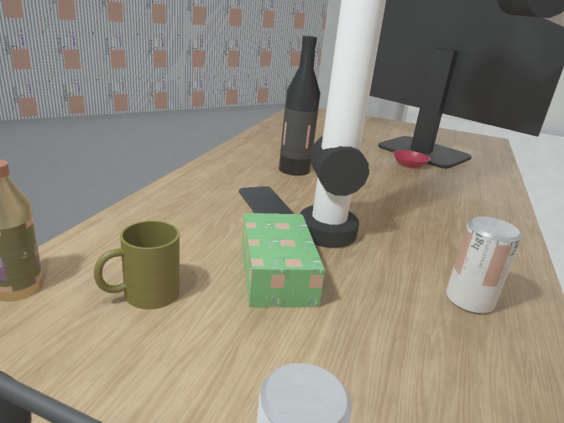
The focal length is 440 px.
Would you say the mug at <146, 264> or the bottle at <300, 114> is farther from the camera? The farther one is the bottle.
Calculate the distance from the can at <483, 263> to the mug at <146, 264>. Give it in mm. About 432 mm apart.
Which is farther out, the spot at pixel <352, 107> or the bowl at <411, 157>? Looks like the bowl at <411, 157>.
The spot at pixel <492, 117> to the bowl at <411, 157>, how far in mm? Roughly 211 mm.
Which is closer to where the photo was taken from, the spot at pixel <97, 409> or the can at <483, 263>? That would be the spot at pixel <97, 409>.
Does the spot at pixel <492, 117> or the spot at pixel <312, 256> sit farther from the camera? That would be the spot at pixel <492, 117>.
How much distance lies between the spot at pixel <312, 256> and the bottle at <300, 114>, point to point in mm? Straight line: 461 mm.
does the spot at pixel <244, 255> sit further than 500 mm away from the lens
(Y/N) Y
